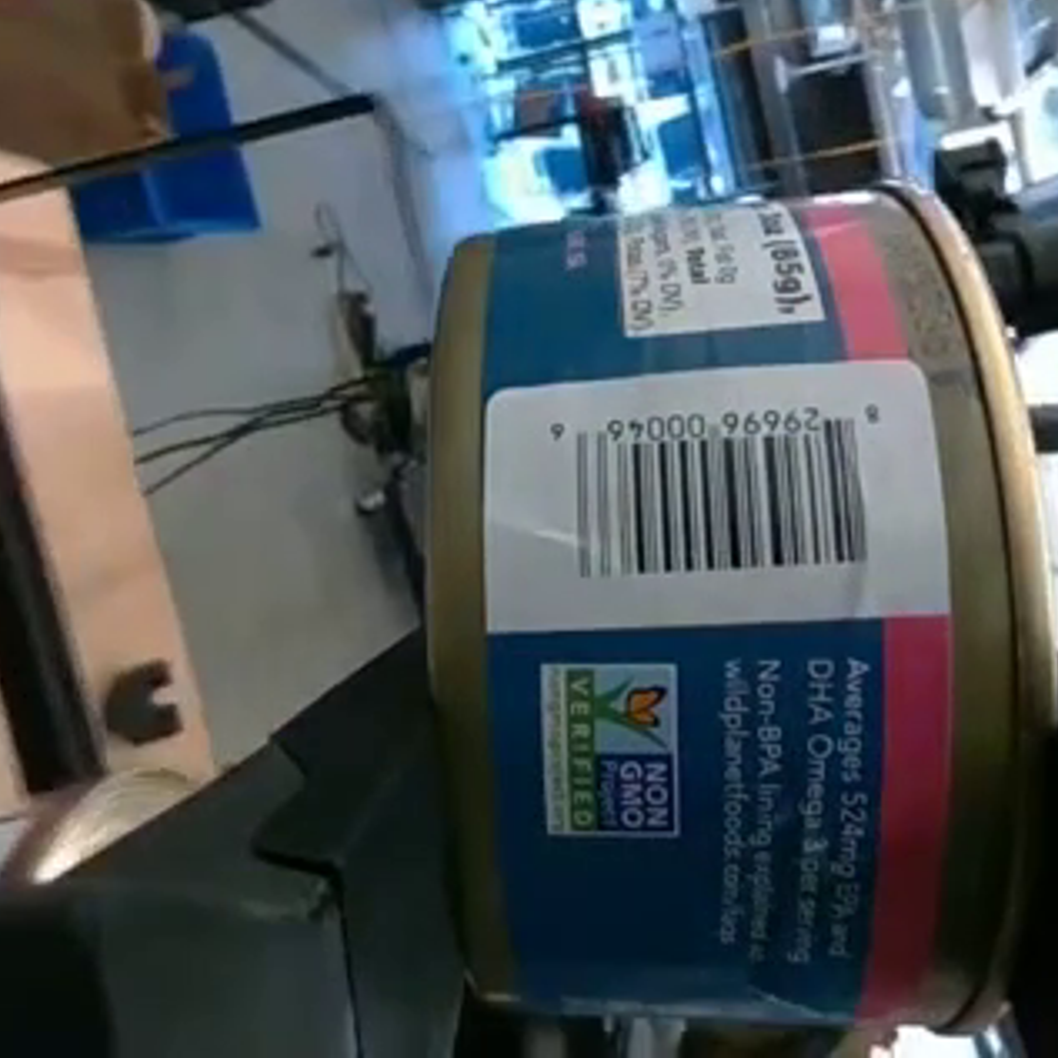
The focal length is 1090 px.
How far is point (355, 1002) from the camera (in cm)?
6.0
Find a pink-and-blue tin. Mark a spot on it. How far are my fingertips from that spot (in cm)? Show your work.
Where the fingertips would meet: at (695, 656), depth ≈ 11.0 cm
Pink-and-blue tin: at (739, 609), depth ≈ 7.9 cm
Ahead = object depth - fingertip depth = 7.9 - 11.0 = -3.1 cm
Right of the fingertips ≈ 0.0 cm
Down from the fingertips ≈ -0.9 cm
Straight-line distance = √(ahead² + right² + down²) = √((-3.1)² + 0.0² + (-0.9)²) = 3.2 cm
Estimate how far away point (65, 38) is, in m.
1.543
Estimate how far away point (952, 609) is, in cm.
7.8
